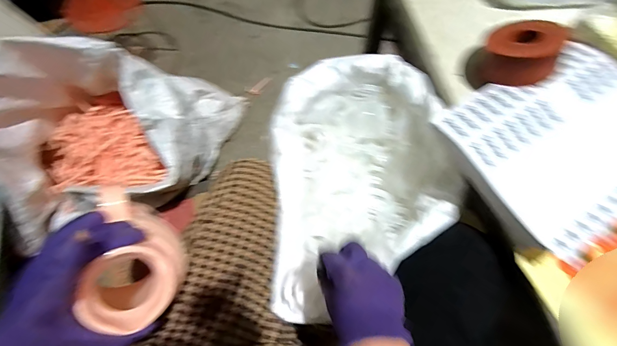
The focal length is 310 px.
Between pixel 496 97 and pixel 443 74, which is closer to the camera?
pixel 496 97

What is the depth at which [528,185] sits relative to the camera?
0.376 meters

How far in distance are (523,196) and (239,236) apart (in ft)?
1.189

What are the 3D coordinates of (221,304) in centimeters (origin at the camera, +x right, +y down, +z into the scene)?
(-11.4, 17.3, 41.0)

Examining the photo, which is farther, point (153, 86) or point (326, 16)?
point (326, 16)

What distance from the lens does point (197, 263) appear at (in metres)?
0.412

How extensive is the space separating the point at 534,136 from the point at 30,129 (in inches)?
38.52

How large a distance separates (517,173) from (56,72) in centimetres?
90.7

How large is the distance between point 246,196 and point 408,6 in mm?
415

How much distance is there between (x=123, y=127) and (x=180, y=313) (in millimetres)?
632

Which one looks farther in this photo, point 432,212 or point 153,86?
point 153,86

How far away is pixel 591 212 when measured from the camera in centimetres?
37.0

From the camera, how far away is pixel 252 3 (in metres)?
1.310

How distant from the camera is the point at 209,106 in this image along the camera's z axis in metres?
1.032

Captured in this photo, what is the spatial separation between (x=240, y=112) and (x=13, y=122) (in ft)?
1.918

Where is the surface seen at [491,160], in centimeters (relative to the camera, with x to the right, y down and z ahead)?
(22.5, -1.5, 38.4)

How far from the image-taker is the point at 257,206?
17.97 inches

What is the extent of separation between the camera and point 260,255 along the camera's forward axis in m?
0.438

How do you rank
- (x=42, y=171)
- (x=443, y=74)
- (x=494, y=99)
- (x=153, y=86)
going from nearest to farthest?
(x=494, y=99) < (x=443, y=74) < (x=153, y=86) < (x=42, y=171)

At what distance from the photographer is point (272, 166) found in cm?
48.6

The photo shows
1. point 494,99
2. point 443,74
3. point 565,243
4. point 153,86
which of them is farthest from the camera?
point 153,86

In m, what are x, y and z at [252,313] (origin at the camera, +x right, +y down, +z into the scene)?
(-0.078, 0.196, 0.433)

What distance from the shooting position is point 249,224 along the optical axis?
44.3cm
